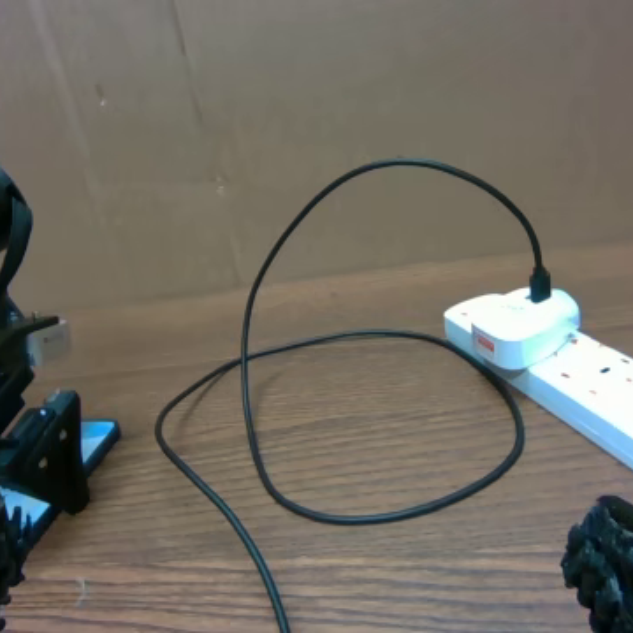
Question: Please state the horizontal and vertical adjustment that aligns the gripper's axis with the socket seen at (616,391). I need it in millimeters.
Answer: 182 right / 112 down

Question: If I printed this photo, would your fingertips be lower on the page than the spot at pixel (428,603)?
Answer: no

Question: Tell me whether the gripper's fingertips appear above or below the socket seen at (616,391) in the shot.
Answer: below

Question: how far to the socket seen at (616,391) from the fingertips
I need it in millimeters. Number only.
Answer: 306

